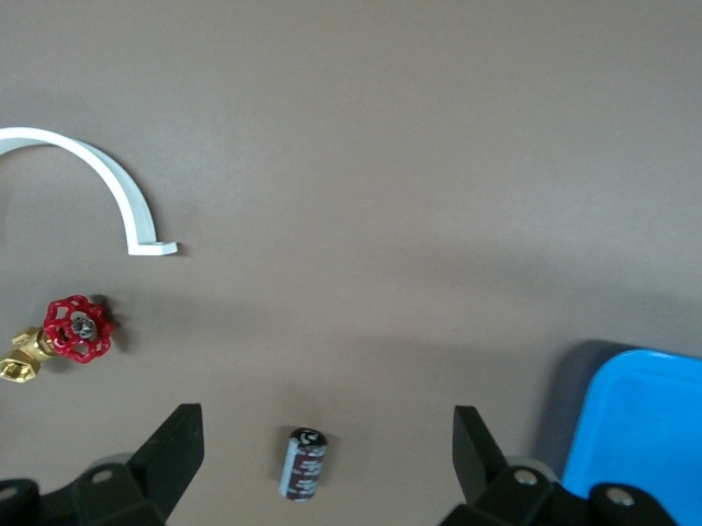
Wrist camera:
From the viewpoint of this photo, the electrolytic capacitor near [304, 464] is 12.7 inches away.
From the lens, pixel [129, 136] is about 12.6 inches away.
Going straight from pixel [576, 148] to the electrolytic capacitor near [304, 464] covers 12.6 inches.
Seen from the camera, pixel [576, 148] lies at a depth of 12.8 inches.
